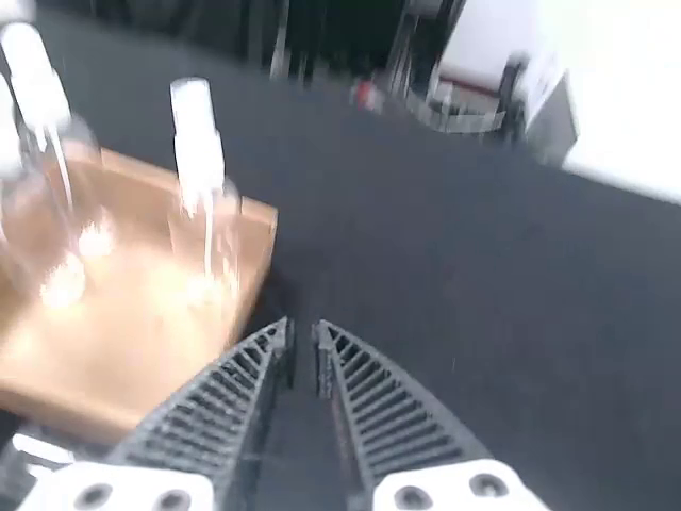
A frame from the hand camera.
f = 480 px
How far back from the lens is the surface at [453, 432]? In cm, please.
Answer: 9.0
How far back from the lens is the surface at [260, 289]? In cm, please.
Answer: 36.5
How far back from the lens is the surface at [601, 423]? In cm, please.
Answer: 33.6
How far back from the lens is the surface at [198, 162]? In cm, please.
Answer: 24.2
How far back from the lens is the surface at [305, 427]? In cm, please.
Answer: 29.5
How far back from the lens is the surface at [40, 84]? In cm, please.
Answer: 25.3
